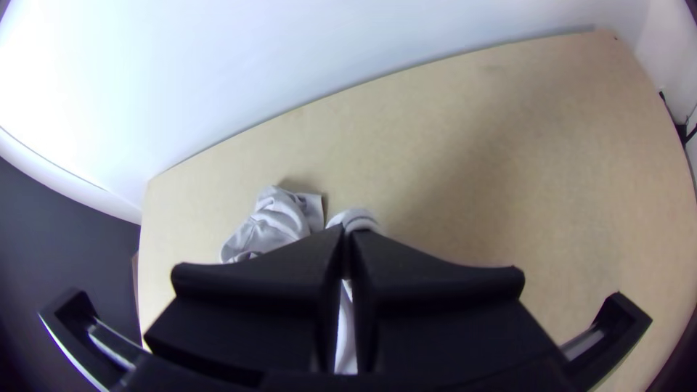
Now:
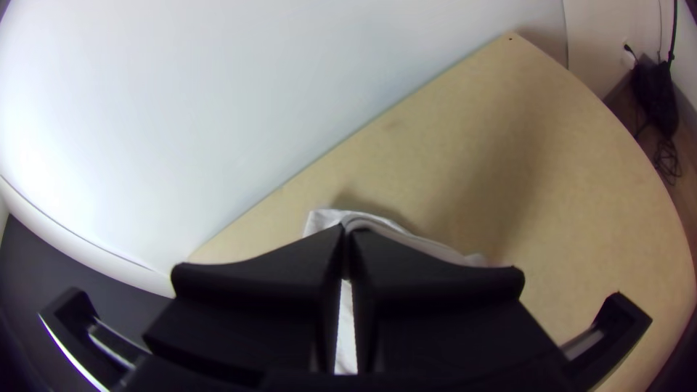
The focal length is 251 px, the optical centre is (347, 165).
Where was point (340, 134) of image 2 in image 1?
[408, 57]
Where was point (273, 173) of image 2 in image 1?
[293, 86]
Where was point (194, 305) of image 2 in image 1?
on the gripper
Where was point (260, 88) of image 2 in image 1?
out of view
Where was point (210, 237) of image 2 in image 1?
[181, 160]
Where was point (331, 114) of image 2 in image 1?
[411, 25]
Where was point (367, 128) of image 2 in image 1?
[453, 60]
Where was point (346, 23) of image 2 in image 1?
out of view
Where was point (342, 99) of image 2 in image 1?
[434, 12]
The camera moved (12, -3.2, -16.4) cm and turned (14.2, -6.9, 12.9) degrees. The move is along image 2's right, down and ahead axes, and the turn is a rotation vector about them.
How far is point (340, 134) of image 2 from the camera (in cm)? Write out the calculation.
Same point in image 1: (408, 57)
Lens distortion: too large to triangulate
Estimated depth ≈ 53.2 cm
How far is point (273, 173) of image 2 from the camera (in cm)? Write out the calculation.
Same point in image 1: (293, 86)
Lens distortion: small
Corrected for the turn = (293, 86) rotated by (-14.2, 6.9, -12.9) degrees = (317, 161)
Shift in x = 317 - 273 = 44 px
Pixels from centre = 317 - 347 = -30 px
Depth = (focal length × move right - pixels from centre × move ahead) / shift = (251 × 12 - (-30) × (-16.4)) / 44 = (3012 - 492) / 44 = 2520 / 44 = 57.3 cm
